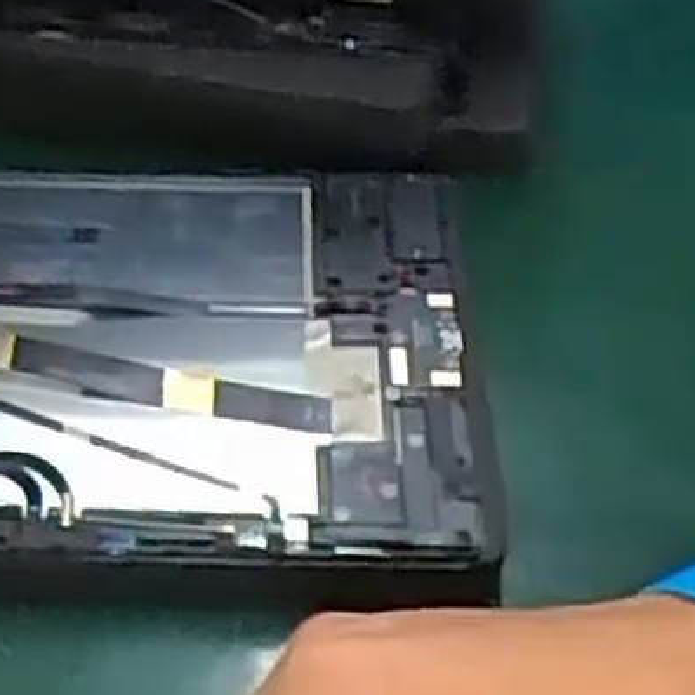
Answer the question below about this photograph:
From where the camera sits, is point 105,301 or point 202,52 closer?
point 105,301

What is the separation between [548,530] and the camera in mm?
409

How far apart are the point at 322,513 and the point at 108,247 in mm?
120

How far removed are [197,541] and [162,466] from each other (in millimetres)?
28

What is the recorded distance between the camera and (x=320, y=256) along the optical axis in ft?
1.440

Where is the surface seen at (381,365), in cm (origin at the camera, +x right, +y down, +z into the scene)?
(1.0, 0.5, 41.4)

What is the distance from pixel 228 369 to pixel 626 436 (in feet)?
0.411

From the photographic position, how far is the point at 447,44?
0.479 metres

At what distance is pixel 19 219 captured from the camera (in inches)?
17.55

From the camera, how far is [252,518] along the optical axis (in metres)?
0.376

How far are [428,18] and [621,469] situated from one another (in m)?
0.170

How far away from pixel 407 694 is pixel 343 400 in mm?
123

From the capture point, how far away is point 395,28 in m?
0.478

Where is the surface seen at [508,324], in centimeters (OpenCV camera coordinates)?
(5.0, -0.8, 43.9)

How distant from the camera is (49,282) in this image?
425mm

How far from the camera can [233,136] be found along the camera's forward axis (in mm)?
482

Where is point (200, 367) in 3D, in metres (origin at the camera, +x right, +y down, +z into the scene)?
(-0.044, 0.006, 0.409)

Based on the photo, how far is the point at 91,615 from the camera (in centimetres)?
37.6
